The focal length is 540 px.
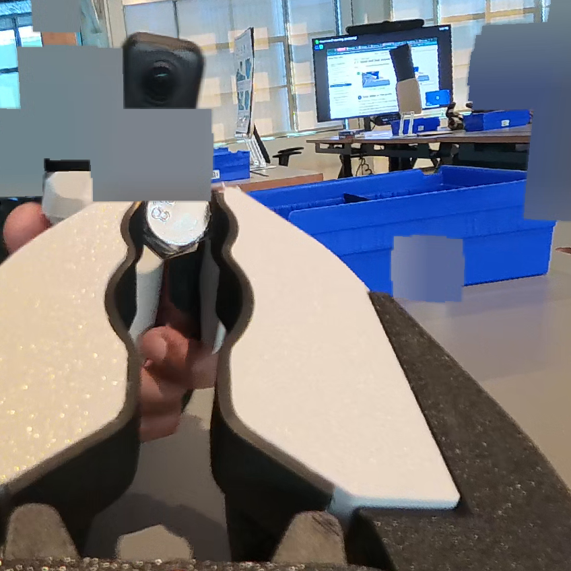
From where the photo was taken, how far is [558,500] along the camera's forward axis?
7.6 cm

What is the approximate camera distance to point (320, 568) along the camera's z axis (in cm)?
6.0

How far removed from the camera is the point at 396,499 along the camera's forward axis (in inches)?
2.80

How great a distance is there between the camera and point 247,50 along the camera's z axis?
2.293m

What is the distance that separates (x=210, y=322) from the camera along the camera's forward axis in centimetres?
23.5

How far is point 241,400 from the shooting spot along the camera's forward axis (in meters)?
0.078

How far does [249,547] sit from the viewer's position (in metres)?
0.261

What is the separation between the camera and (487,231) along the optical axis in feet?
1.934
